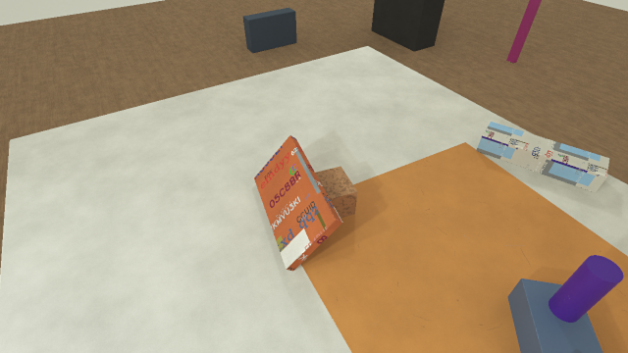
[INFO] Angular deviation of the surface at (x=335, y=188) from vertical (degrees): 90
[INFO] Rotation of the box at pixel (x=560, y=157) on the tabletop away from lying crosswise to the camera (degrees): 36
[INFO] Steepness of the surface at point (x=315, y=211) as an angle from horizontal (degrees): 47
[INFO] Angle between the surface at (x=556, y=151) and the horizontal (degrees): 0
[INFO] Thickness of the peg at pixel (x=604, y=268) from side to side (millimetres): 22
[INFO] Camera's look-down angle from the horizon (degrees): 42
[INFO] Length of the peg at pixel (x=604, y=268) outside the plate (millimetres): 59
